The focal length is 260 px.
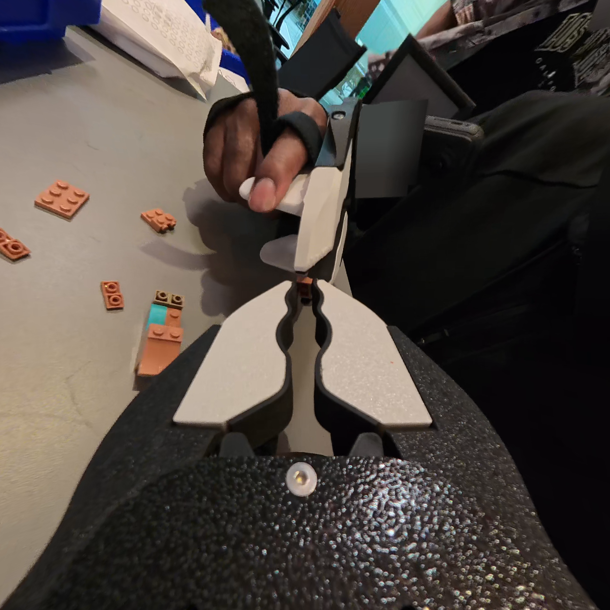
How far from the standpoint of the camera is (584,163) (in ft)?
0.743

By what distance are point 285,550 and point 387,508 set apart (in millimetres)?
18

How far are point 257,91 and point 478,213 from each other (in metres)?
0.245

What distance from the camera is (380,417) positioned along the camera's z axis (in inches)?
2.52

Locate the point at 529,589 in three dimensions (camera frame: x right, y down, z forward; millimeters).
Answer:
(33, 42, 37)

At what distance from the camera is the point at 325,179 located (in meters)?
0.130

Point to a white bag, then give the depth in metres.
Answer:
(165,36), 0.277 metres

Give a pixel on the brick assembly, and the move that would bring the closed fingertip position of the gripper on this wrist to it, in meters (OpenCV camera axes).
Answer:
(163,333), offset (-0.072, 0.025, -0.012)

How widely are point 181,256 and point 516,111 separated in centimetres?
37.6

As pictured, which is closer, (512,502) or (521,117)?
(512,502)

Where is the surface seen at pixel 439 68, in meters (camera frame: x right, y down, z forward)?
(0.332, -0.585, 0.632)

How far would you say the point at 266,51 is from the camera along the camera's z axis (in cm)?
11.4

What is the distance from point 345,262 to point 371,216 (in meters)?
0.083

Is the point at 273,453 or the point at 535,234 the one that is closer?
the point at 273,453

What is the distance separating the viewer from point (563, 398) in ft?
0.618

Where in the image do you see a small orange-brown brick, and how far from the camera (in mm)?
(303, 290), 138 mm

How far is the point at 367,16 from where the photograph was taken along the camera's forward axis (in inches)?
45.22

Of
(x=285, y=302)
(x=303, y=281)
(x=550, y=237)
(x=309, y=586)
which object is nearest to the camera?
(x=309, y=586)

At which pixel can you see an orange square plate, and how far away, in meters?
[62,199], 0.151 meters

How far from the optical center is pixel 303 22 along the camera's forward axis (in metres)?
3.284

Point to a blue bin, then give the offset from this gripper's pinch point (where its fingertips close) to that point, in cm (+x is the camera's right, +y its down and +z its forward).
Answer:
(33, 16), offset (-17.7, -17.7, 2.4)

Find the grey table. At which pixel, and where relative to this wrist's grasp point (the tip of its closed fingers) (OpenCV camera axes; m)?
[99,132], offset (-0.158, -0.122, 0.055)

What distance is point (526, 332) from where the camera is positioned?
0.214 m
